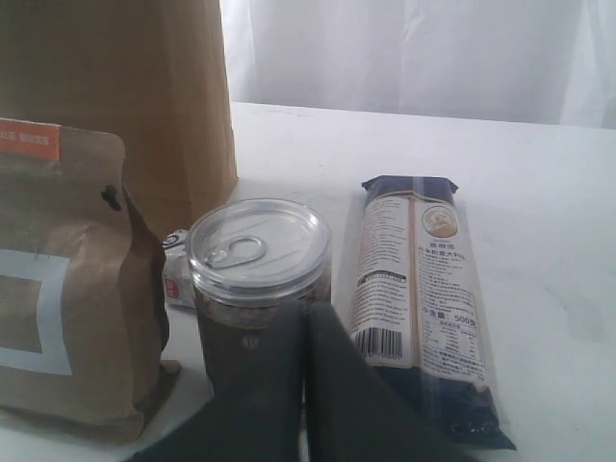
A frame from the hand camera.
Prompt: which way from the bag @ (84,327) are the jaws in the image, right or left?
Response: right

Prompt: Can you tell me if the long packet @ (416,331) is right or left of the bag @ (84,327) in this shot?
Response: right

